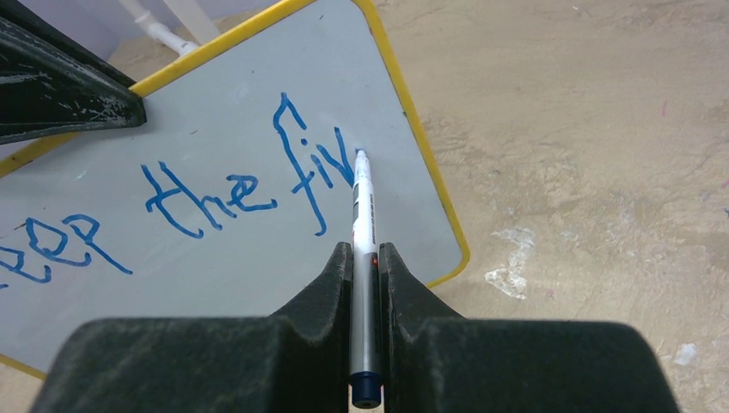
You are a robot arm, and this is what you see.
How far does the spot at [328, 233] lie from the point of view of this shot?
[1] 18 inches
[2] 9 inches
[3] 2 inches
[4] 4 inches
2

How far does the spot at [384, 182] lie from the point of view of this shot?
[1] 8 inches
[2] 5 inches
[3] 15 inches
1

How far does the spot at [129, 83] lie from the point of view of this shot?
[1] 28 inches
[2] 6 inches
[3] 13 inches
2

How far does the spot at [233, 111] lie from the point of view of this shot?
[1] 7 inches
[2] 12 inches
1

How far does the spot at [226, 206] lie from the point of view of this shot?
[1] 12 inches
[2] 5 inches
[3] 8 inches
3

How far does the spot at [599, 91] lie from the point of view of this shot?
[1] 13 inches
[2] 48 inches
[3] 92 inches
[4] 25 inches
1

Where along the depth axis is the spot at [377, 242], counting from the camera?
[1] 9 inches
[2] 5 inches
[3] 17 inches
1

